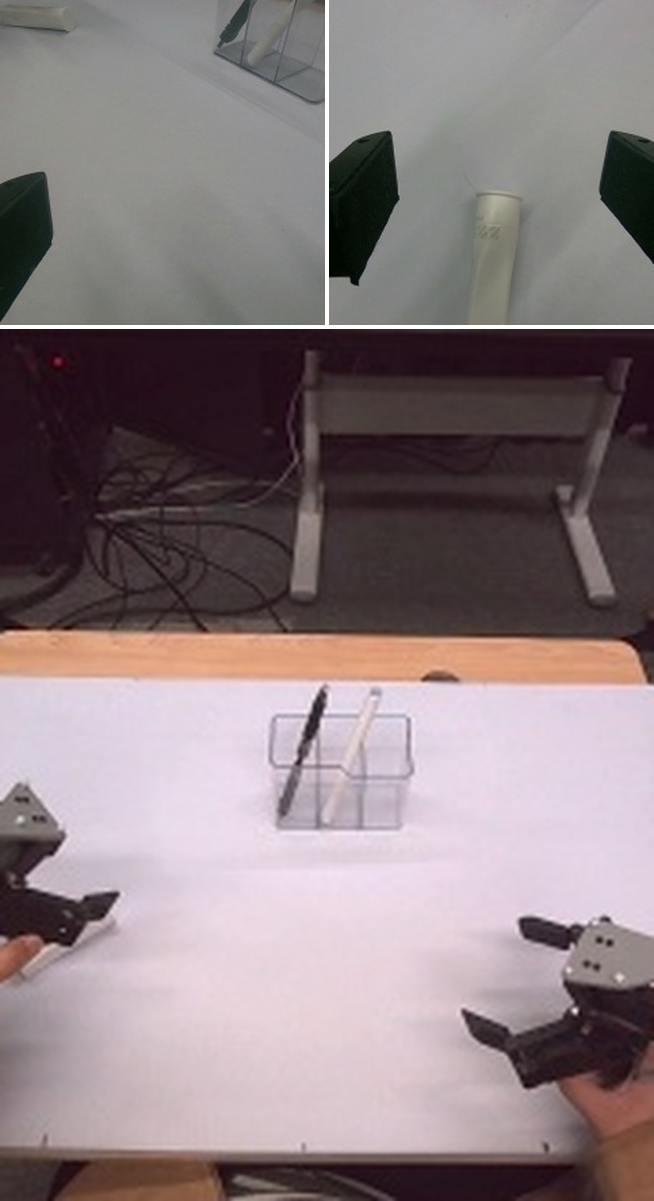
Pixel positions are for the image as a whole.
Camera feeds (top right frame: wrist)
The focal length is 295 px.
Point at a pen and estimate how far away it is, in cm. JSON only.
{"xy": [494, 257], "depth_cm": 15.1}
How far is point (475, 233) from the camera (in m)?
0.16
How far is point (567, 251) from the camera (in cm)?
16.8
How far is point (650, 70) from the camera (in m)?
0.20
